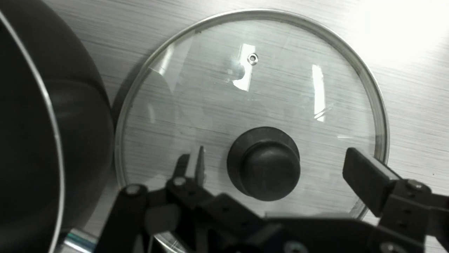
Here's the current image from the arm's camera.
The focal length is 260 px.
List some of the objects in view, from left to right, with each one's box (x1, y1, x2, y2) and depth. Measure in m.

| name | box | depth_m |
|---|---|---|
| black cooking pot | [0, 0, 113, 252] | 0.149 |
| glass pot lid | [115, 9, 389, 218] | 0.235 |

